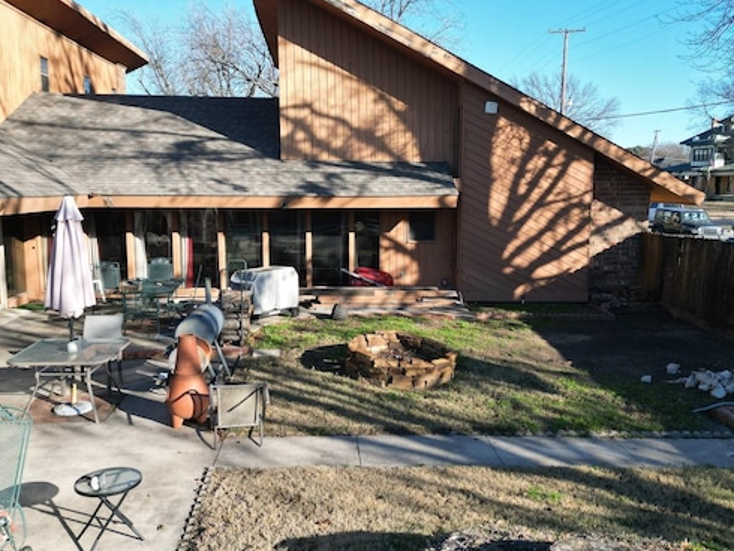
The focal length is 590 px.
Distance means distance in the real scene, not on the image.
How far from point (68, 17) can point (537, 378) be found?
1682cm

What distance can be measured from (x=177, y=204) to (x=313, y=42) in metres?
5.44

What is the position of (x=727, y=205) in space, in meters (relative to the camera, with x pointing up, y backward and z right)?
(6.02, -50.54, 31.11)

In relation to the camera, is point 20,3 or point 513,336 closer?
point 513,336

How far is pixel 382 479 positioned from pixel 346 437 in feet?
3.84

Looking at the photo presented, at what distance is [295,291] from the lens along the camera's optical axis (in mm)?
13545

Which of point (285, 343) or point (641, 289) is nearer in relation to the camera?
point (285, 343)

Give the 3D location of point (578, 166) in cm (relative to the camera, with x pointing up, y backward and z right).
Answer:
(276, -1495, 539)

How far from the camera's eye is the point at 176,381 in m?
7.53

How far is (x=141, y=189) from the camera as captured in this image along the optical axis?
1448 centimetres

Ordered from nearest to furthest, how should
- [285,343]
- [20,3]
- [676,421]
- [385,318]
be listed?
[676,421] < [285,343] < [385,318] < [20,3]

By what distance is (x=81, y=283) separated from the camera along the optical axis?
8.65 meters

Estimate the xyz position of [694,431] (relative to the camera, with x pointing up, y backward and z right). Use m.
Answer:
(-2.01, -7.55, 4.21)

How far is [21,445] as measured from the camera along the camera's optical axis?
5.22 m

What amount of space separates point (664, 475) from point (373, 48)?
12495 millimetres

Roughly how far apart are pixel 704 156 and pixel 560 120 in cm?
6458

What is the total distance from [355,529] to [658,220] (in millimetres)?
33532

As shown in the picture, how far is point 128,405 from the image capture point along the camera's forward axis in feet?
27.0

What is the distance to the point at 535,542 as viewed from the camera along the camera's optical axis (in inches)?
161

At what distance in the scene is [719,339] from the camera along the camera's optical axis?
39.8ft

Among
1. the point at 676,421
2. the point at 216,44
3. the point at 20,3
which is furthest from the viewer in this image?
the point at 216,44

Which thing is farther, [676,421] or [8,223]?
[8,223]

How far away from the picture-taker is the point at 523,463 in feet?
21.8
